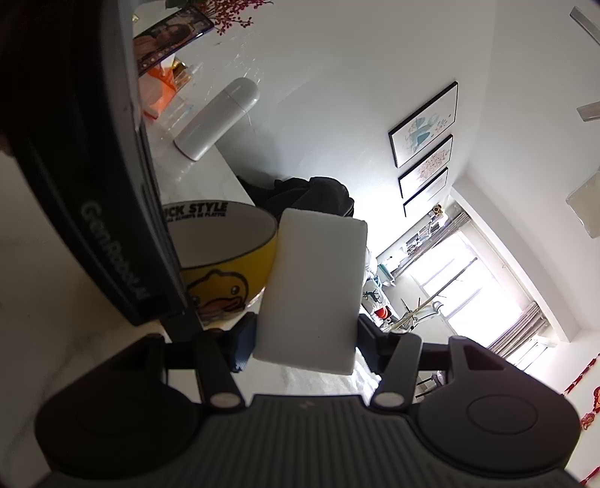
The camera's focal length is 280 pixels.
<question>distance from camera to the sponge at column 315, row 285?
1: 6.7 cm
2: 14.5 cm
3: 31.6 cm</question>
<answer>2</answer>
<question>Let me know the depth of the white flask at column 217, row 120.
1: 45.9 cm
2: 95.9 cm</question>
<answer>1</answer>
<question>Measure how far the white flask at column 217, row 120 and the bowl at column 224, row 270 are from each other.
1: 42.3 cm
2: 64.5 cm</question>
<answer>1</answer>
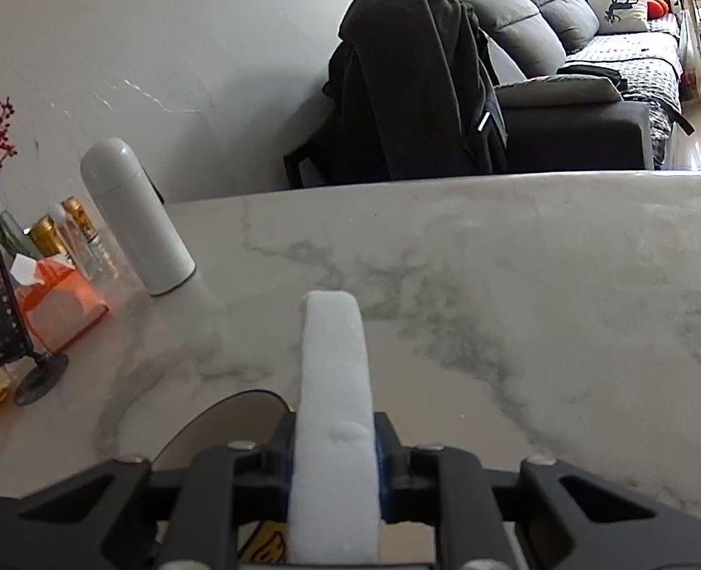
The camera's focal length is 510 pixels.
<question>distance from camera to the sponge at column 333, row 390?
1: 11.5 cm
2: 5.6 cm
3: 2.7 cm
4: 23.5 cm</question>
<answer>1</answer>
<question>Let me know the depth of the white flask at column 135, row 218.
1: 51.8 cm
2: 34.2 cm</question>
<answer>1</answer>
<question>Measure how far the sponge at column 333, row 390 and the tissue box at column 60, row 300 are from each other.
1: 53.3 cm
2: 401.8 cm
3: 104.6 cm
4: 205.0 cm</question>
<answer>1</answer>
